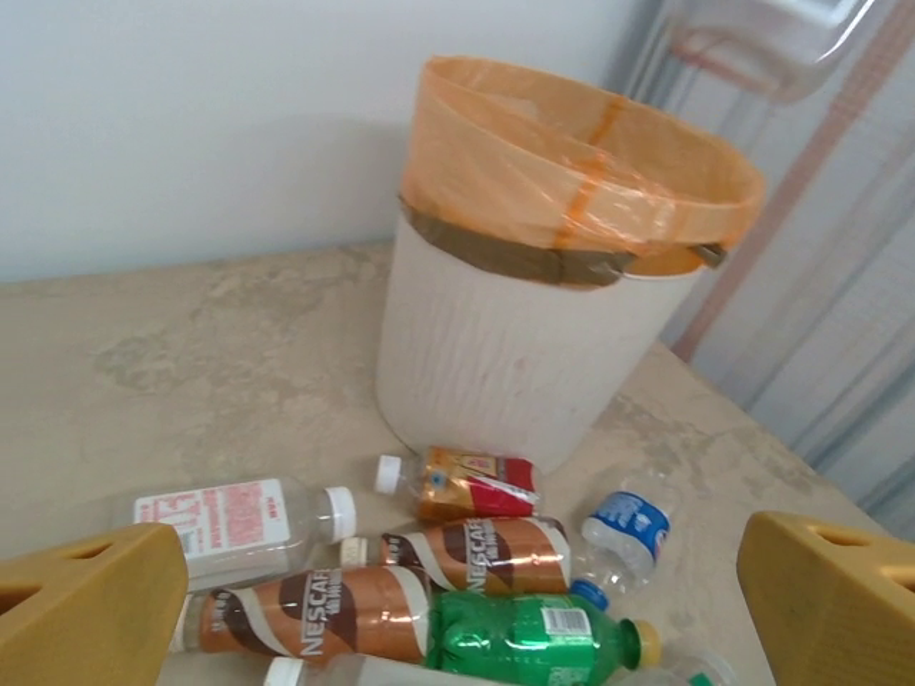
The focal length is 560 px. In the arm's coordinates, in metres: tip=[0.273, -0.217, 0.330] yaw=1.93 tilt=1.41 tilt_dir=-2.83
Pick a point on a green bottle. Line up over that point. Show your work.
Green bottle: at (512, 639)
Going straight down, the gripper lands: below the image
Offset right in the image: about 0.108 m
Offset up in the image: about 0.115 m
Image right, in the arm's axes = (cos(yaw), sin(yaw)) = (cos(1.93), sin(1.93)) = (-0.352, 0.936)
Image up, in the arm's axes = (-sin(yaw), cos(yaw)) = (-0.936, -0.352)
Move = offset right * image right + offset up * image up = 0.108 * (-0.352, 0.936) + 0.115 * (-0.936, -0.352) = (-0.146, 0.061) m
Target = tip + move = (0.273, -0.217) + (-0.146, 0.061) = (0.127, -0.156) m
Length of the move = sqrt((-0.146)^2 + 0.061^2) = 0.158 m
Already lined up (within 0.02 m)? 0.158 >= 0.02, so no
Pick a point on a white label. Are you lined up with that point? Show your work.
White label: at (218, 520)
Going straight down, the gripper lands: below the image
Offset right in the image: about -0.090 m
Offset up in the image: about 0.170 m
Image right, in the arm's axes = (cos(yaw), sin(yaw)) = (cos(1.93), sin(1.93)) = (-0.352, 0.936)
Image up, in the arm's axes = (-sin(yaw), cos(yaw)) = (-0.936, -0.352)
Move = offset right * image right + offset up * image up = -0.090 * (-0.352, 0.936) + 0.170 * (-0.936, -0.352) = (-0.127, -0.144) m
Target = tip + move = (0.273, -0.217) + (-0.127, -0.144) = (0.146, -0.361) m
Length of the move = sqrt((-0.127)^2 + (-0.144)^2) = 0.192 m
Lined up (within 0.02 m)? 0.192 >= 0.02, so no
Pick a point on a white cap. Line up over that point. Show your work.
White cap: at (389, 463)
Going straight down, the gripper lands: below the image
Offset right in the image: about 0.019 m
Offset up in the image: about 0.247 m
Image right, in the arm's axes = (cos(yaw), sin(yaw)) = (cos(1.93), sin(1.93)) = (-0.352, 0.936)
Image up, in the arm's axes = (-sin(yaw), cos(yaw)) = (-0.936, -0.352)
Move = offset right * image right + offset up * image up = 0.019 * (-0.352, 0.936) + 0.247 * (-0.936, -0.352) = (-0.238, -0.069) m
Target = tip + move = (0.273, -0.217) + (-0.238, -0.069) = (0.035, -0.286) m
Length of the move = sqrt((-0.238)^2 + (-0.069)^2) = 0.248 m
Already lined up (within 0.02 m)? 0.248 >= 0.02, so no
